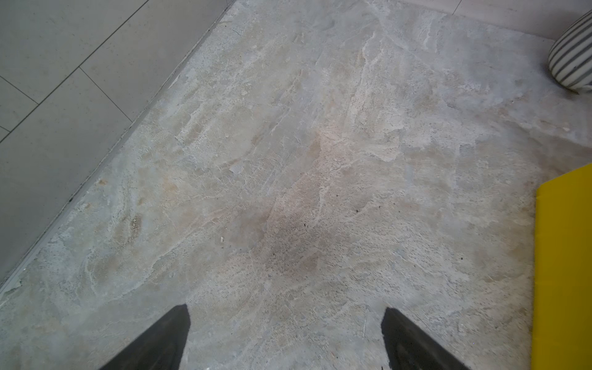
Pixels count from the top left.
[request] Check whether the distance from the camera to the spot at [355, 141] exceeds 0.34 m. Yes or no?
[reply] no
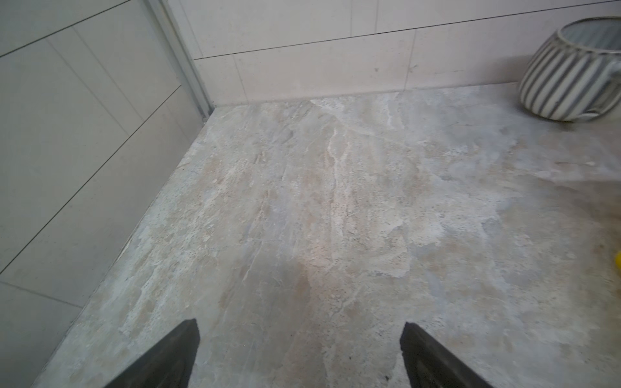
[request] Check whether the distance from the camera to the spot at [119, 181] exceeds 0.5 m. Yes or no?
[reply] no
